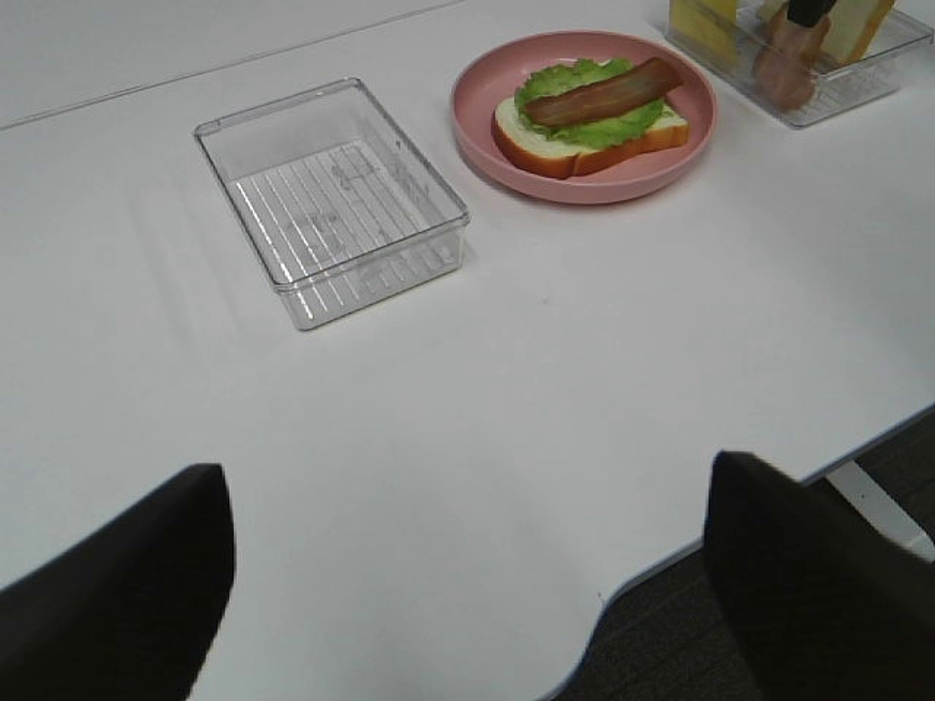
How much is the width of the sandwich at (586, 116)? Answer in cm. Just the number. 13.5
